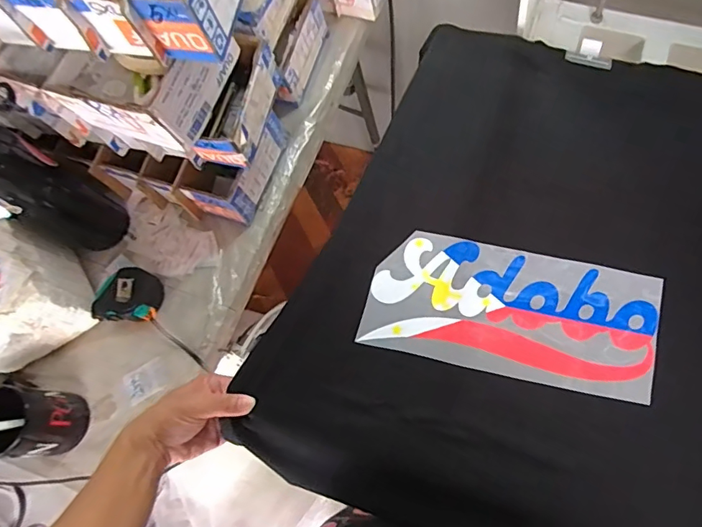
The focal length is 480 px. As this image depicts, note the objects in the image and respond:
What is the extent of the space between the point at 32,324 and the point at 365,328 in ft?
1.444

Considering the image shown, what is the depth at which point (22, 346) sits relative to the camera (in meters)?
0.701

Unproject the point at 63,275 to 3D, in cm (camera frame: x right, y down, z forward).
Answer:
(-36.8, 2.0, 71.3)

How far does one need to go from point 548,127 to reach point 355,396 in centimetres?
38.8

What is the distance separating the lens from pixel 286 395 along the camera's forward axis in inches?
19.85

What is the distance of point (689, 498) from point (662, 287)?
20.7cm

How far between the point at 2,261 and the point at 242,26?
411 mm

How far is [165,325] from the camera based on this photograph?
713 millimetres

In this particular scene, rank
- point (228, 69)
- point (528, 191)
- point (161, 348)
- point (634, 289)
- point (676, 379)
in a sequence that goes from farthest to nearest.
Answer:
point (161, 348) → point (228, 69) → point (528, 191) → point (634, 289) → point (676, 379)

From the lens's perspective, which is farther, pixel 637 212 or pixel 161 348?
pixel 161 348

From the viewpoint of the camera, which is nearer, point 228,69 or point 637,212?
point 637,212

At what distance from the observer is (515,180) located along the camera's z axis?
1.733 ft

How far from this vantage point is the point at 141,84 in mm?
586

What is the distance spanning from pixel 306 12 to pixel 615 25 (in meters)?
0.487

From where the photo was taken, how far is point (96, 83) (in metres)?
0.627

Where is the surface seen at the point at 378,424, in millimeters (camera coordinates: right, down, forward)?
(32, 165, 480)

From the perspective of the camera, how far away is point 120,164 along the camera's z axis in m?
0.773

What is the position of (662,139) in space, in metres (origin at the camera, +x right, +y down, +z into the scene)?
(0.382, -0.152, 0.529)

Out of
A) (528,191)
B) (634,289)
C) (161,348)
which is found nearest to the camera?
(634,289)

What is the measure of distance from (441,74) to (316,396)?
1.369 feet

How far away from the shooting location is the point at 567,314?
469mm

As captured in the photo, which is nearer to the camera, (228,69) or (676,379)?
(676,379)

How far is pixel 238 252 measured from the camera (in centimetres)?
74.5
